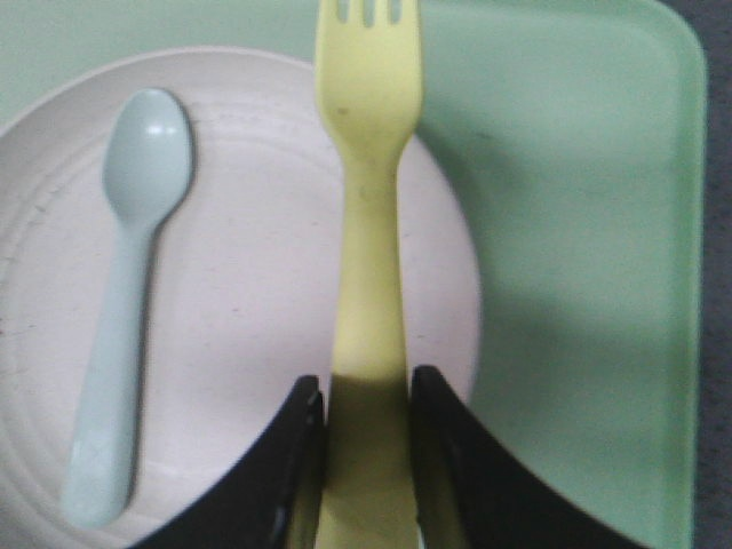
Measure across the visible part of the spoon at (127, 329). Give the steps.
Actual size ≈ 16.5 cm
Edges: (103, 525), (158, 89)
Size in pixels = √((158 − 103)² + (525 − 89)²) = 439 px
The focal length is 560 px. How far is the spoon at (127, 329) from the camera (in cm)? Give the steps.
Distance = focal length × actual size ÷ size in pixels = 560 × 16.5 ÷ 439 = 21.0 cm
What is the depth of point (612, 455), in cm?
20.9
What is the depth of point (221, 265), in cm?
22.2
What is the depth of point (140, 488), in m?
0.21
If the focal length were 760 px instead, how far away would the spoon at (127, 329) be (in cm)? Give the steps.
Distance = focal length × actual size ÷ size in pixels = 760 × 16.5 ÷ 439 = 28.6 cm
